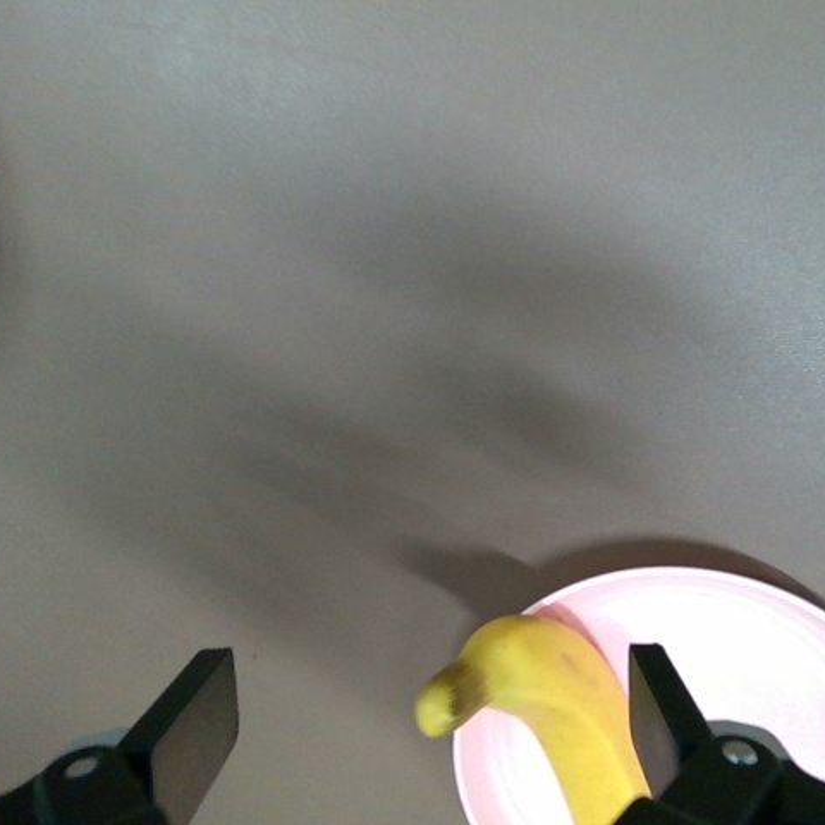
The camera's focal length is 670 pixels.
Q1. how far is the pink plate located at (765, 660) off the gripper centerline, left or right in cm?
A1. Right by 13 cm.

Q2. how far should the hand go to the side and up or down to be in front of the banana
(Unit: cm)
A2. Right by 3 cm, then down by 4 cm.

Q3. I'm the arm. In my wrist camera, how far is the pink plate above or below where I'm pointing in cm?
A3. Down by 5 cm.

